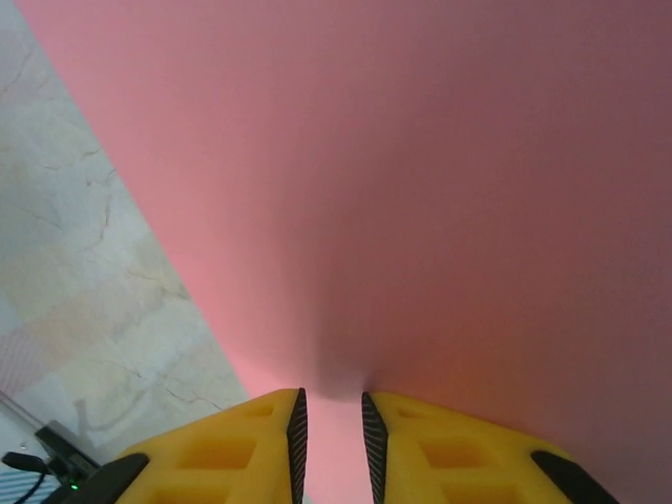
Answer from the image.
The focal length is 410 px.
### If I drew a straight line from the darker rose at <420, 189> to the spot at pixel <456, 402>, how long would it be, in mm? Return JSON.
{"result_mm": 42}

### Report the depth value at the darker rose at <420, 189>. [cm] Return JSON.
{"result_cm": 6}

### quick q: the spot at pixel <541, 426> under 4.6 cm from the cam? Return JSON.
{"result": false}

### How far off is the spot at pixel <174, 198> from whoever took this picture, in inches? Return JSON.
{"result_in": 4}

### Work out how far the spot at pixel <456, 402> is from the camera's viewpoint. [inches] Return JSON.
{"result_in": 3}

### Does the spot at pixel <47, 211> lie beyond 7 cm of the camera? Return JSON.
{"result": true}

